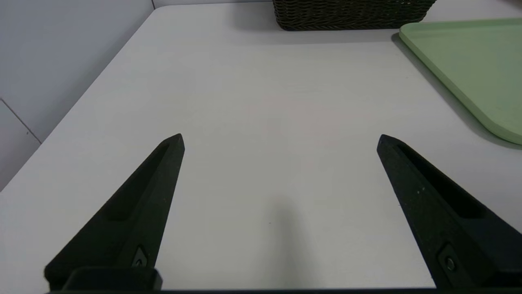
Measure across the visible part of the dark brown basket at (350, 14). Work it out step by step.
Real span ≈ 23.8 cm
Edge pixels: (275, 15), (425, 15)
Span in the image = 425 - 275 = 150 px
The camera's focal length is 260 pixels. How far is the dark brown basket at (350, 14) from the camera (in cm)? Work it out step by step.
Depth = focal length * real span / span in the image = 260 * 23.8 / 150 = 41.3 cm
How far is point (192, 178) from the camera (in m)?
0.226
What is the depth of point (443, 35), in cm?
39.7
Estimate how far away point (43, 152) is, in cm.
25.6
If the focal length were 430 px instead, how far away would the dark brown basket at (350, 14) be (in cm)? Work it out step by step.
Depth = focal length * real span / span in the image = 430 * 23.8 / 150 = 68.2 cm
